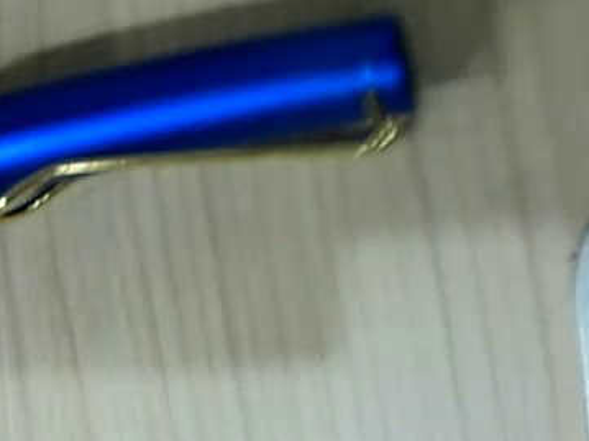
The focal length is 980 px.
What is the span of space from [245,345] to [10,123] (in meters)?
0.039

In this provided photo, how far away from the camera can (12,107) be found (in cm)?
11.4

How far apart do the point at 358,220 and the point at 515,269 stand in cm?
1.8

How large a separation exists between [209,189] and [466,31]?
0.034 metres

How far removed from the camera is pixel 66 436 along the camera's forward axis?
0.114 meters

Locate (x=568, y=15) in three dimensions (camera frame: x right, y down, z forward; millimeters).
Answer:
(30, -23, 104)

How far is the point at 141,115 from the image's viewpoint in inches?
4.30

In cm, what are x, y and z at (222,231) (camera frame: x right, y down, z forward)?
(-0.8, 0.1, 11.1)

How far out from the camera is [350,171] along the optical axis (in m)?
0.108

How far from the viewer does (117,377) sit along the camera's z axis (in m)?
0.113

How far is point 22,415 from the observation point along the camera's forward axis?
116 millimetres

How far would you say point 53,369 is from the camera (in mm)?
115

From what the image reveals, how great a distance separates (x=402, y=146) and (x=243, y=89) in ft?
0.061

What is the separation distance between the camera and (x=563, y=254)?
0.335 feet

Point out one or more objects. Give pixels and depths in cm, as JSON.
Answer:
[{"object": "blue pen", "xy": [179, 100], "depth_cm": 10.8}, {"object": "table", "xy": [292, 430], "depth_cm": 10.7}]
